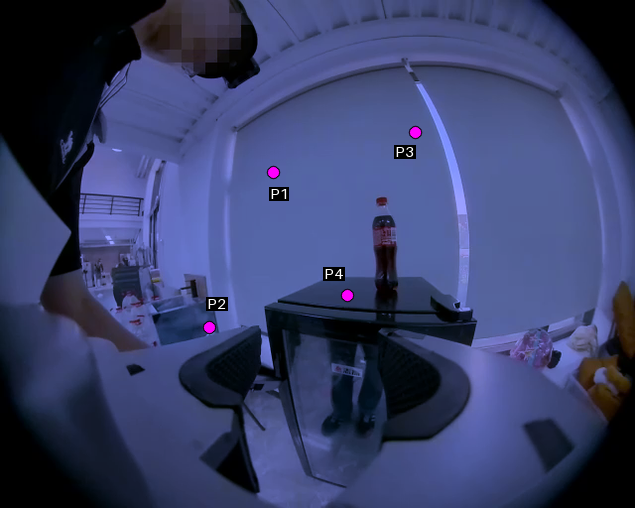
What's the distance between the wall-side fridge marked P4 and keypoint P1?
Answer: 102.7 cm
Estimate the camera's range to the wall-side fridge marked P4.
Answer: 34.4 cm
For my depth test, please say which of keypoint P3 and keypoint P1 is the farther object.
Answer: keypoint P1
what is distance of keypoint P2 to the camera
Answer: 101.8 cm
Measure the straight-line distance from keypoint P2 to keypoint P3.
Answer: 197.1 cm
